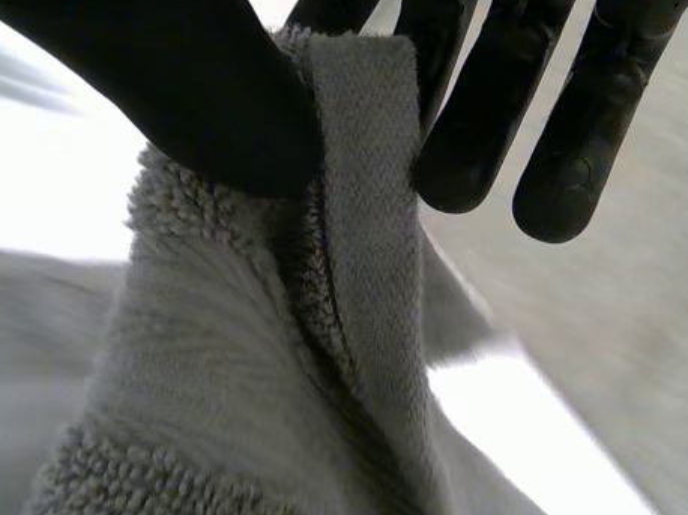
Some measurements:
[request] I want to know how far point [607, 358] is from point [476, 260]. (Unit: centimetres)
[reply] Approximately 18.1 cm
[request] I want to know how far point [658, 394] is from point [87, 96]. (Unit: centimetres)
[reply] Approximately 56.1 cm
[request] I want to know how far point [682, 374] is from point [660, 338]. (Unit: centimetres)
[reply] Approximately 3.7 cm
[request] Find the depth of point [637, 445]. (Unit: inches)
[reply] Approximately 21.9 in
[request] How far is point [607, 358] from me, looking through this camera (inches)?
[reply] Approximately 22.9 in
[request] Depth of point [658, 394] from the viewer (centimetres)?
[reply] Approximately 54.8 cm
